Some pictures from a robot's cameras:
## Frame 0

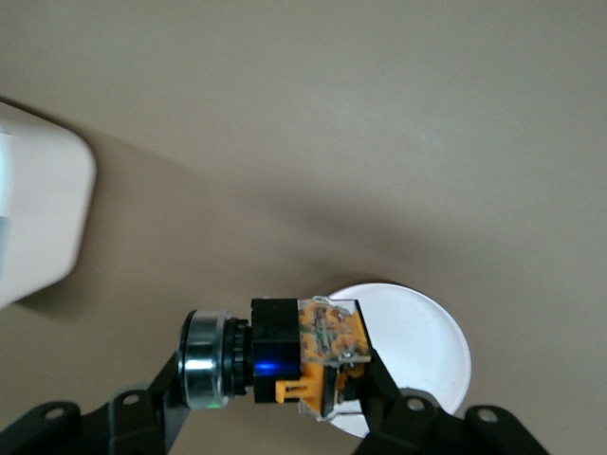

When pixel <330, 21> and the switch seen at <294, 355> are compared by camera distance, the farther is pixel <330, 21>.
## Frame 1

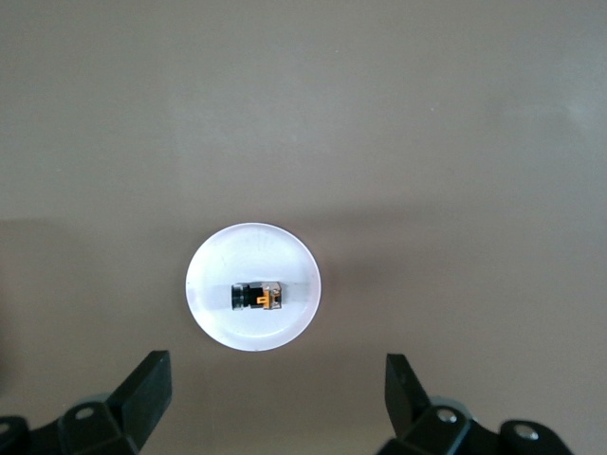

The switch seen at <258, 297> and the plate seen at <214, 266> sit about 8.0 centimeters from each other.
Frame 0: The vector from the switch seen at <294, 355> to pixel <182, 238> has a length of 34.0 centimeters.
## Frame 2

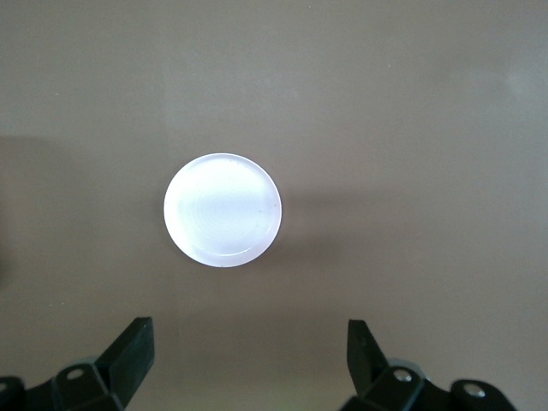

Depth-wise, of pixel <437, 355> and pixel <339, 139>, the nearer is pixel <339, 139>.
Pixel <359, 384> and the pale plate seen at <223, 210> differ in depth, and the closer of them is pixel <359, 384>.
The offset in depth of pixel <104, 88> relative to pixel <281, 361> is -10.9 centimeters.
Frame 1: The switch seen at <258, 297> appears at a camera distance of 48.9 centimeters.
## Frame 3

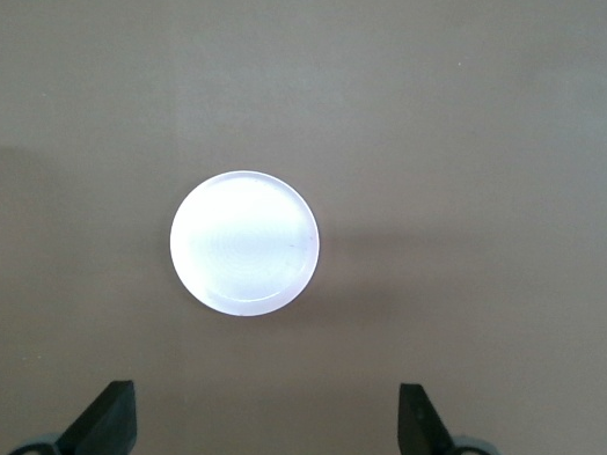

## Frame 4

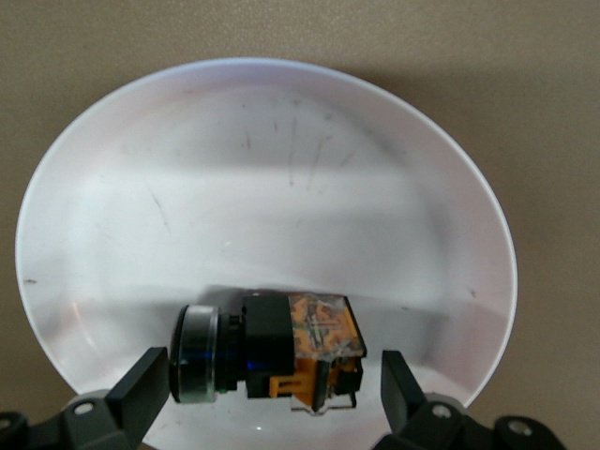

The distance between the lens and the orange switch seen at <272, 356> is 12.3 centimeters.
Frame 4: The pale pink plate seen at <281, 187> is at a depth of 13.4 centimeters.
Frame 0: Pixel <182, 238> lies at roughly 43.0 centimeters from the camera.
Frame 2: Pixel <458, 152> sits 54.7 centimeters from the camera.
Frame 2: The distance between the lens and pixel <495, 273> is 59.5 centimeters.
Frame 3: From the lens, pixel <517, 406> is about 62.6 centimeters away.
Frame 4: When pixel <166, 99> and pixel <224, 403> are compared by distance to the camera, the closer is pixel <166, 99>.
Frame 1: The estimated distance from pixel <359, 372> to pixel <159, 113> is 46.6 centimeters.
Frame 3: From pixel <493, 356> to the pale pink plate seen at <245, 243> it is 37.2 centimeters.
